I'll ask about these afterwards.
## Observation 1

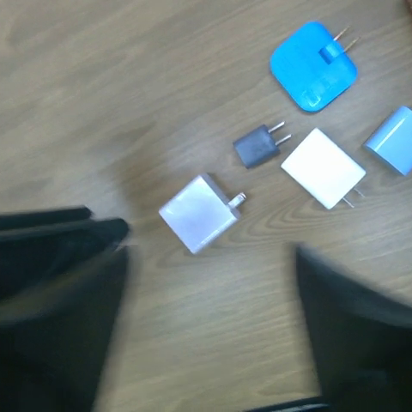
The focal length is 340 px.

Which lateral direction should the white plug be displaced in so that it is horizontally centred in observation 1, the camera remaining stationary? left
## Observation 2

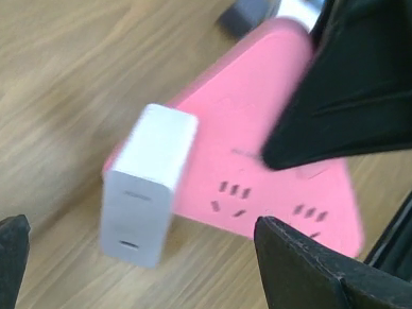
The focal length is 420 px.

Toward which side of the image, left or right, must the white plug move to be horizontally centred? right
